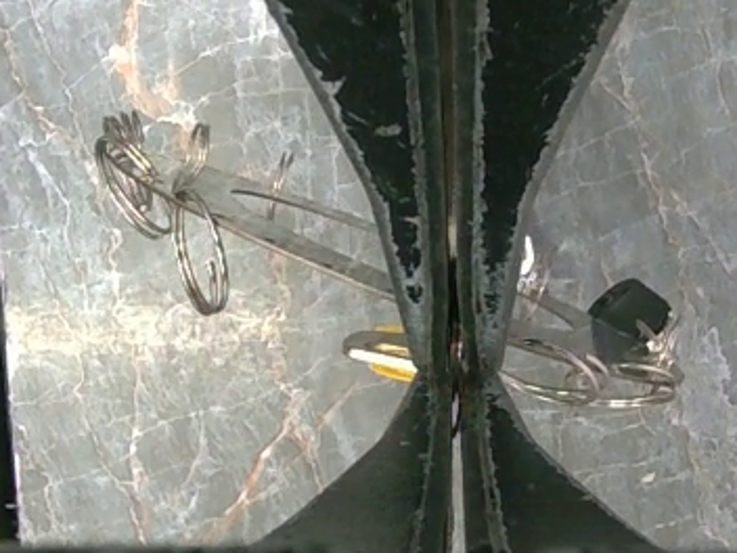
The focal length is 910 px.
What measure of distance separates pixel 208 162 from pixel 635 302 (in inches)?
6.09

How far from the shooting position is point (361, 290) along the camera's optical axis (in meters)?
0.32

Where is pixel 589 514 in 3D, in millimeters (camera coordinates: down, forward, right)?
(22, 83, 21)

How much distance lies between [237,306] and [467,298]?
0.671 feet

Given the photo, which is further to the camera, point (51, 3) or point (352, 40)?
point (51, 3)

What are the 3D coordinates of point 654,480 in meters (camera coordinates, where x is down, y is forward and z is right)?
(0.075, 0.323, 0.105)

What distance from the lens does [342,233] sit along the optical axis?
0.31 metres

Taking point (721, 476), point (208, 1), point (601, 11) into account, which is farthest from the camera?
point (721, 476)

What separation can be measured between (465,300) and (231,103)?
20.4cm

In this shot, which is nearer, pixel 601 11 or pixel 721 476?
pixel 601 11

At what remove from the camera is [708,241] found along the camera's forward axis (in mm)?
309

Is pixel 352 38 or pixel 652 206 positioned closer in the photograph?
pixel 352 38

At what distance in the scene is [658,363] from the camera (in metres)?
0.32

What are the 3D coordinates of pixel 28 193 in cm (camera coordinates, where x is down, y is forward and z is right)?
(-2.7, 31.2, -11.1)

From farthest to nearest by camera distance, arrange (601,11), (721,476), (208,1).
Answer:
(721,476)
(208,1)
(601,11)

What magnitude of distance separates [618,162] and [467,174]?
0.716ft

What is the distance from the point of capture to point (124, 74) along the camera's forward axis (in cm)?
30.6

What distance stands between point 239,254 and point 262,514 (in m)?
0.09

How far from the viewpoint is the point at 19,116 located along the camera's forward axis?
1.013 ft

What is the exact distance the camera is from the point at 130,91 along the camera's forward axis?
307mm

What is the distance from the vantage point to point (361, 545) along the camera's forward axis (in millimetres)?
78

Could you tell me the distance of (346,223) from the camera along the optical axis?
1.021ft

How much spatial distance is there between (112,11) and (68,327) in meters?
0.11
